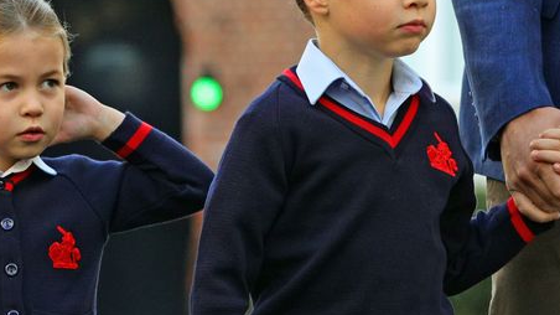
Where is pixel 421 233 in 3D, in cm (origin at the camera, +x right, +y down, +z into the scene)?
(28, 15, 628)

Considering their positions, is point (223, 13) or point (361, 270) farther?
point (223, 13)

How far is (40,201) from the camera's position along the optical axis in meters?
6.87

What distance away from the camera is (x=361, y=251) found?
6199 mm

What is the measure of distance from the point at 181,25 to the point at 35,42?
1646 centimetres

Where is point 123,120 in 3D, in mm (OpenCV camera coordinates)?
(-351, -82, 7142)

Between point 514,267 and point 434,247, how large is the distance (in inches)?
20.7

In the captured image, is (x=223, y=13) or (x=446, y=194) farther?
(x=223, y=13)

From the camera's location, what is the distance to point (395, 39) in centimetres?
620

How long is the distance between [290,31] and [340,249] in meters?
16.2

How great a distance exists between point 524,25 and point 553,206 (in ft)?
1.25

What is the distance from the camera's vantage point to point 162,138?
7.16 metres

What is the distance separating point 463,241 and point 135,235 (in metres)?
17.8

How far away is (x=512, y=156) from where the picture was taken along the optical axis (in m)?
6.43

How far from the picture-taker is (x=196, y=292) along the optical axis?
6.14 metres

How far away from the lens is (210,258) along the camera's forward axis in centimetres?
613

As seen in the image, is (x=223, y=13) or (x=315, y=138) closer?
(x=315, y=138)

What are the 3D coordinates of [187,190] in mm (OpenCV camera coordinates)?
(-205, 73, 7080)

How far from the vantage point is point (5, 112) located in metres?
6.62

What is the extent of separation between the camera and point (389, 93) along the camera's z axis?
6.51m

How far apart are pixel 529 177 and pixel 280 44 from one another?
16160 millimetres
